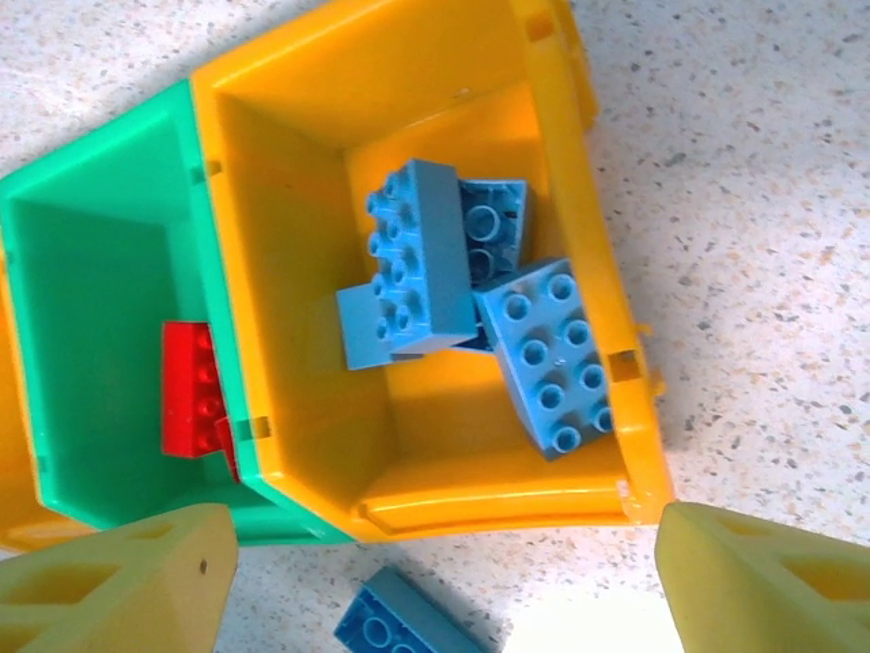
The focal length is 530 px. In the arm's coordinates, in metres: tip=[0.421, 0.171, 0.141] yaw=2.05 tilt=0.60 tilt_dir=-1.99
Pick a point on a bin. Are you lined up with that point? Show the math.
Bin: pixel (587, 204)
Where the gripper would land if lowered straight down: (554, 434)
Error right in the image ≈ 0.018 m
Error up in the image ≈ 0.066 m
Image right, in the arm's axes = (cos(yaw), sin(yaw)) = (cos(2.05), sin(2.05)) = (-0.461, 0.887)
Image up, in the arm's axes = (-sin(yaw), cos(yaw)) = (-0.887, -0.461)
Move = error right × image right + error up × image up = 0.018 × (-0.461, 0.887) + 0.066 × (-0.887, -0.461) = (-0.067, -0.014) m
New position = tip + move = (0.421, 0.171) + (-0.067, -0.014) = (0.354, 0.157) m
Length of the move = √((-0.067)² + (-0.014)²) = 0.068 m
Lined up (within 0.02 m)? 0.068 ≥ 0.02, so no
